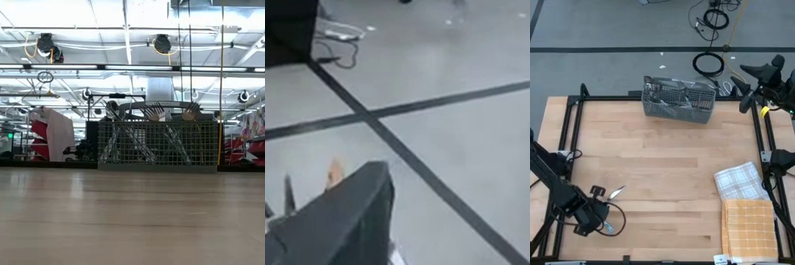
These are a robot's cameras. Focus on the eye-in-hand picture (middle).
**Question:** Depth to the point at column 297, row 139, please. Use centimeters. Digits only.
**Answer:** 238

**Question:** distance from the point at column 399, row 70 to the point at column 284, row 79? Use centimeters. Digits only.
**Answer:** 63

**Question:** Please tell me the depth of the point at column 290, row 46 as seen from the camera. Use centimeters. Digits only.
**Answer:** 291

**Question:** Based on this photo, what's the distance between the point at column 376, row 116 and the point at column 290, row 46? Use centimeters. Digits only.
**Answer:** 63

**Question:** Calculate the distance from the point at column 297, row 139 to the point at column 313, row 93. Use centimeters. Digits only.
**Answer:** 40

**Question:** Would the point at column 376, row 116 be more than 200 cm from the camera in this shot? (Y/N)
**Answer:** Y.

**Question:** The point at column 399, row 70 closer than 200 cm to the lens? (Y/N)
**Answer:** N.

